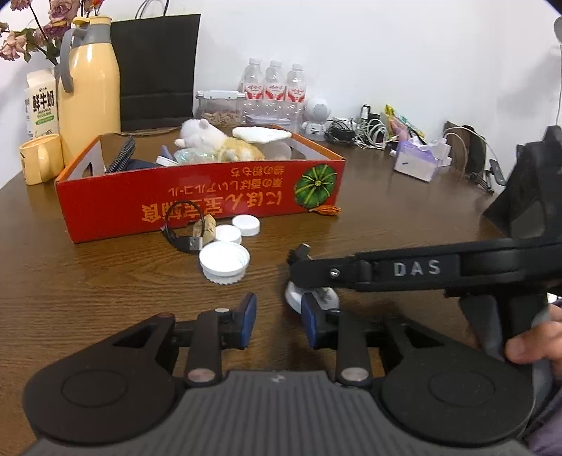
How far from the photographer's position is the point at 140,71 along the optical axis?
45.9 centimetres

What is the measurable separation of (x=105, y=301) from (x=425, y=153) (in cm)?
66.3

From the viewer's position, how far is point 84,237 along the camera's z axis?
218 millimetres

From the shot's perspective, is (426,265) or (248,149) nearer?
(426,265)

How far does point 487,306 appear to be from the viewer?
100mm

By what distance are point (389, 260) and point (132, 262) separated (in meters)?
0.209

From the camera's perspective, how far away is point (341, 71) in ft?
2.361

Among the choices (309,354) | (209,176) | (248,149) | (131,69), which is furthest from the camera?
(131,69)

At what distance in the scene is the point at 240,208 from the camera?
0.935ft

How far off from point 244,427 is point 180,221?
245 millimetres

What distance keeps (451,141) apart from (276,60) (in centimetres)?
74.3

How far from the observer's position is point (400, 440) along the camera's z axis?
0.036m

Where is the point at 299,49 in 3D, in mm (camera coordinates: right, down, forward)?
(58, -553, 641)

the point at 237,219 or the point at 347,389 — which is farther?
the point at 237,219

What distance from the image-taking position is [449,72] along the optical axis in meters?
0.817

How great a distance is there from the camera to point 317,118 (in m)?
0.729

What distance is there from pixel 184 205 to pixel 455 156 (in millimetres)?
1021

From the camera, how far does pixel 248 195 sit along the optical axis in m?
0.279

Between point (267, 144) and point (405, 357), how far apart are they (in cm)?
33.3

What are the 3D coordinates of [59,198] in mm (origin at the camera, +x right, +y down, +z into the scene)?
(-211, -34, 185)

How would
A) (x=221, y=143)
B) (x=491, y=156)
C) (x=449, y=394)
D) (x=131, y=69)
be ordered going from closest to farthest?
(x=449, y=394), (x=221, y=143), (x=131, y=69), (x=491, y=156)

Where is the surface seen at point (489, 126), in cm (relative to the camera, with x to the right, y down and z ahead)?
(123.9, -63.6, 107.8)

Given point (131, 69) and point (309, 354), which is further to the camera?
point (131, 69)
